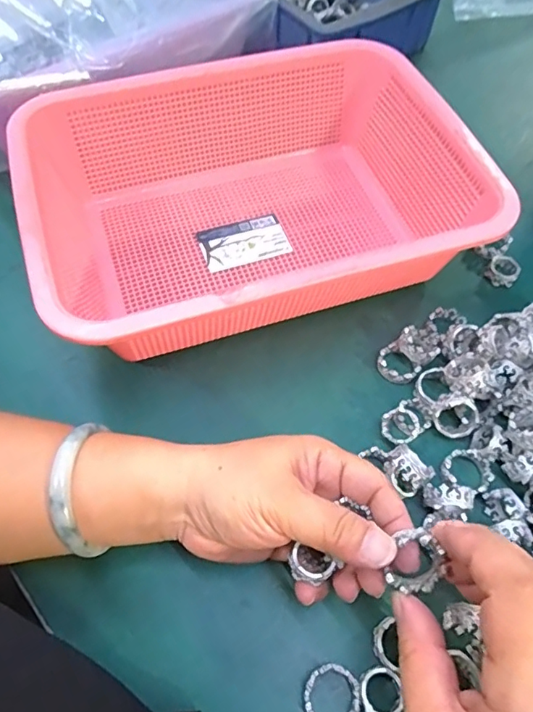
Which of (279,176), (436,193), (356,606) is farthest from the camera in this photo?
(279,176)

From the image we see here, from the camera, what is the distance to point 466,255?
1.341ft

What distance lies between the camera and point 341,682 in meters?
0.257

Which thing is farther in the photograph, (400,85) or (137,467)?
(400,85)

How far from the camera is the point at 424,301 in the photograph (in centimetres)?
38.6

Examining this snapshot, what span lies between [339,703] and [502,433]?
0.176 m

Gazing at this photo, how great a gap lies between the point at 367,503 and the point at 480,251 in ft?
0.826

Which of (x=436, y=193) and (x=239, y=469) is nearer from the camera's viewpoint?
(x=239, y=469)

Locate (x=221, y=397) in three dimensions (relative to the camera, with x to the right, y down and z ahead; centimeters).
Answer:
(-3.1, 2.9, 34.8)

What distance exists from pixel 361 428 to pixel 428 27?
451 mm

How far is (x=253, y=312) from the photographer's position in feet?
1.155

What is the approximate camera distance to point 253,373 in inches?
13.86

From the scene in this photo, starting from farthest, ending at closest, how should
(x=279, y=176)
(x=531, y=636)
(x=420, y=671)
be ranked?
(x=279, y=176)
(x=420, y=671)
(x=531, y=636)

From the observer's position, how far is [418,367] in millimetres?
344

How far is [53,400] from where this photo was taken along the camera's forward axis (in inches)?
13.85

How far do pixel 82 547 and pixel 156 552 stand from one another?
47mm

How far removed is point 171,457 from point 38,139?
0.266 meters

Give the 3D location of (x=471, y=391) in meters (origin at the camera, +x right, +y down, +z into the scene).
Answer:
(0.128, 0.022, 0.318)

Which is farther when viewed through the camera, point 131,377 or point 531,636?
point 131,377

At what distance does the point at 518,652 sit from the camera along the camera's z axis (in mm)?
165

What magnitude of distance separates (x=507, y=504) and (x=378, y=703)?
0.414 feet

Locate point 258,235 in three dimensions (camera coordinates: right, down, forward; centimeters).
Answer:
(-0.6, -9.5, 40.9)

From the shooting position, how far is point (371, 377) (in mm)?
353
